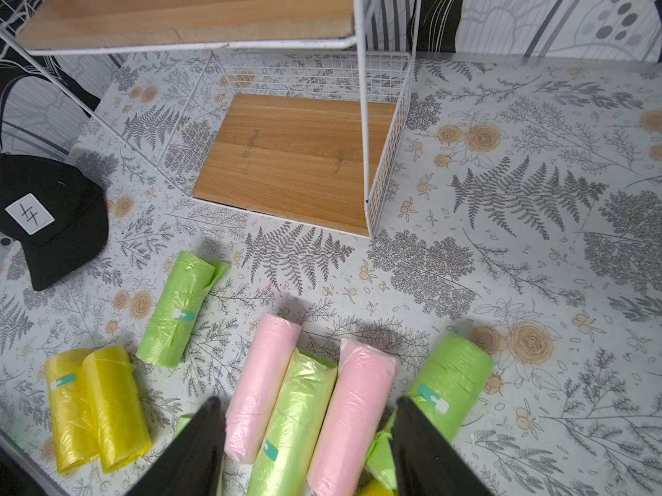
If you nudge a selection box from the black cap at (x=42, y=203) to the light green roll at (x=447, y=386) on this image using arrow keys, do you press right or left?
right
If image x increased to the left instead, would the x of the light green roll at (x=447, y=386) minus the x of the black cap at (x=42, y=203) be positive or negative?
negative
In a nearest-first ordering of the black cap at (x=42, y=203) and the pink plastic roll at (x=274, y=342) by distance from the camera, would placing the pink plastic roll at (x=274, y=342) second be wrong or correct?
wrong
